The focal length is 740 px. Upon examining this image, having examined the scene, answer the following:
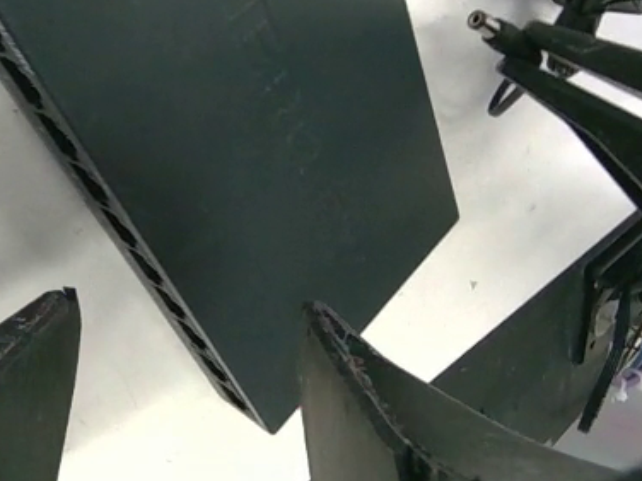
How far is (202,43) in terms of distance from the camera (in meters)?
0.157

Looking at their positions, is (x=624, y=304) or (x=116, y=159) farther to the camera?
(x=624, y=304)

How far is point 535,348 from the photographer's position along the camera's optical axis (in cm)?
42.8

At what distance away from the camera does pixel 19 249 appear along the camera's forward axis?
0.167m

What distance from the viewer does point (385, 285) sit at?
0.243 meters

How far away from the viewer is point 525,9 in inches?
11.92

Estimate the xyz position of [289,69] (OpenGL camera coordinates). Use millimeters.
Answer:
(-8, 42, -179)

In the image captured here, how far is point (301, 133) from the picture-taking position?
0.623 feet

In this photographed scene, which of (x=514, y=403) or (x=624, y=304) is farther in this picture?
(x=624, y=304)

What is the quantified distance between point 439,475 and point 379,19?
0.154 m

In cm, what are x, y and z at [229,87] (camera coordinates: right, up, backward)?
(-2.1, 3.5, -16.7)

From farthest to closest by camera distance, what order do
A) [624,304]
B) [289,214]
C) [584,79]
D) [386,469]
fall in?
[624,304] > [584,79] > [289,214] > [386,469]

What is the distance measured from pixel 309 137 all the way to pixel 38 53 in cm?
8.0

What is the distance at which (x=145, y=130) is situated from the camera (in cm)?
15.3

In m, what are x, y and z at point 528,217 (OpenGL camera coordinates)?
(0.096, 0.011, -0.368)

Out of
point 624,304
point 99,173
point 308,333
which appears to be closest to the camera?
point 308,333

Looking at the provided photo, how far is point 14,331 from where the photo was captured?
0.114m

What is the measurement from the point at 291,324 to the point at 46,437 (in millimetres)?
102

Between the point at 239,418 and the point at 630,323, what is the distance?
13.31 inches

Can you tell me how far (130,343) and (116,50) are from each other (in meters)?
0.092

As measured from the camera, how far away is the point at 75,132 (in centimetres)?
14.1

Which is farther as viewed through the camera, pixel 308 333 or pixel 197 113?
pixel 197 113
